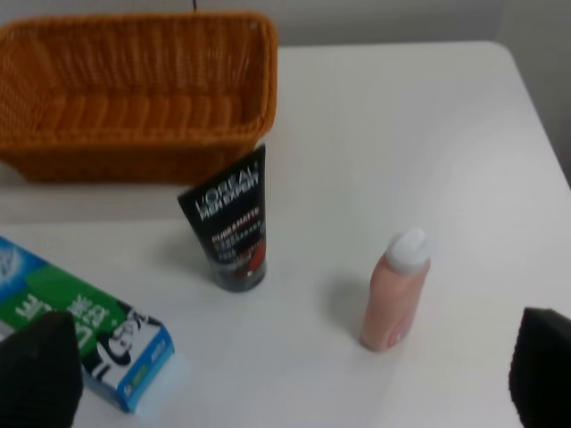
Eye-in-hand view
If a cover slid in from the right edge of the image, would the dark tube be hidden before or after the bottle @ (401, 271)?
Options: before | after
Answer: after
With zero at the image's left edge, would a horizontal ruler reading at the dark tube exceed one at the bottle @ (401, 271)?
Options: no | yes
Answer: no
